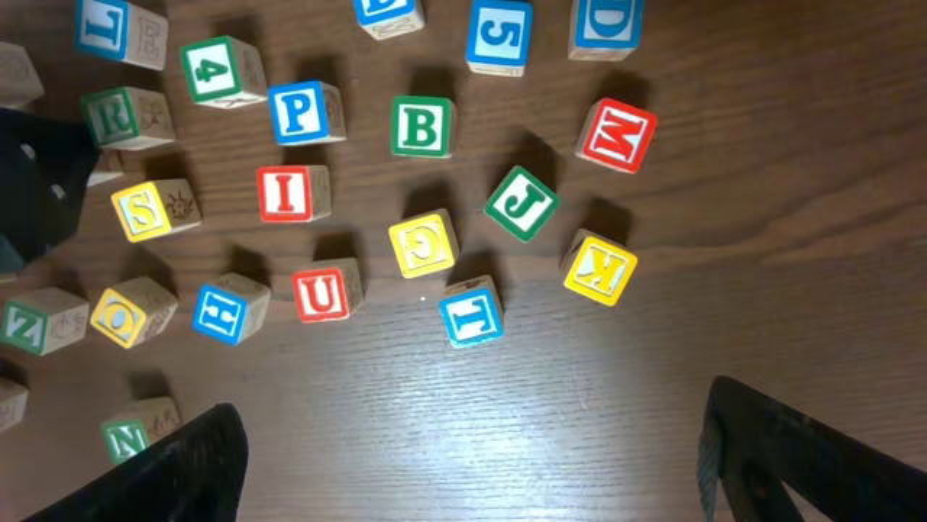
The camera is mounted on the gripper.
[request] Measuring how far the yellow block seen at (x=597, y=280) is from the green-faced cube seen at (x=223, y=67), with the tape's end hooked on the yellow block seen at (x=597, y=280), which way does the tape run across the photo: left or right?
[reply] left
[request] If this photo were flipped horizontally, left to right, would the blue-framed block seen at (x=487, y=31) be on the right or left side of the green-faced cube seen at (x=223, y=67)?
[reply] left
